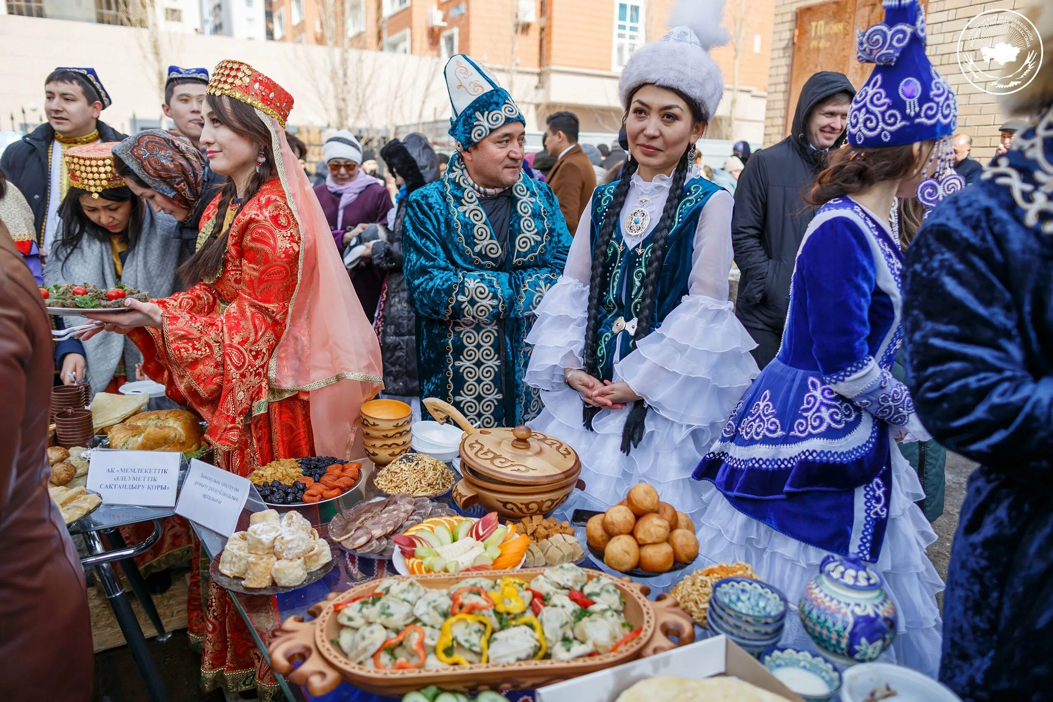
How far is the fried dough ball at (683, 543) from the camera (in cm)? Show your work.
Edge pixels: (683, 528), (683, 563)
Physical span ≈ 7.9 cm
Span in the image = 563 - 528 = 35 px
Focal length ≈ 660 px
Depth = focal length * physical span / span in the image = 660 * 7.9 / 35 = 149.0 cm
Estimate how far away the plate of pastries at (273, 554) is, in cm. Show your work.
Edge pixels: (220, 557), (333, 557)
Physical span ≈ 27.0 cm
Span in the image = 333 - 220 = 113 px
Depth = focal length * physical span / span in the image = 660 * 27.0 / 113 = 157.7 cm
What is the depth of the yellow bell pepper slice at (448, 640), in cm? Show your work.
Edge pixels: (438, 639), (489, 638)
Physical span ≈ 8.8 cm
Span in the image = sqrt((489 - 438)^2 + (639 - 638)^2) = 51 px
Depth = focal length * physical span / span in the image = 660 * 8.8 / 51 = 113.9 cm
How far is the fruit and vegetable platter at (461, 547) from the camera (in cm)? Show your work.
Edge pixels: (396, 547), (528, 538)
Physical span ≈ 30.5 cm
Span in the image = sqrt((528 - 396)^2 + (547 - 538)^2) = 132 px
Depth = focal length * physical span / span in the image = 660 * 30.5 / 132 = 152.5 cm
